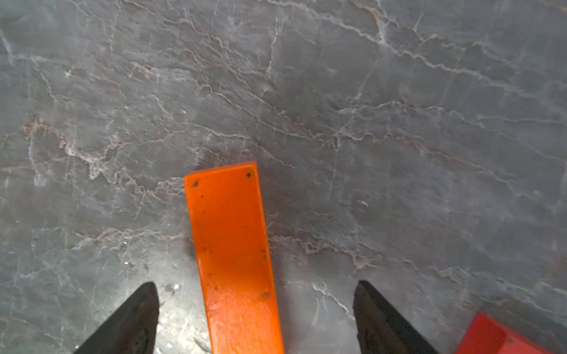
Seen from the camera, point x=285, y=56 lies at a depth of 11.3 centimetres.
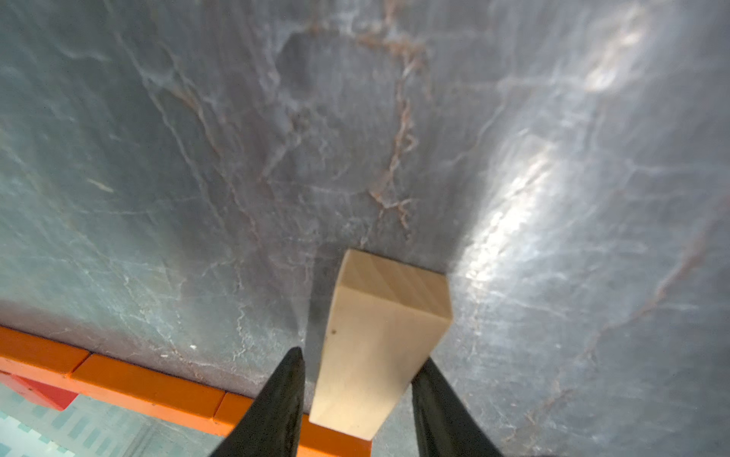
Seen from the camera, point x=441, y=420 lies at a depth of 6.4 centimetres.
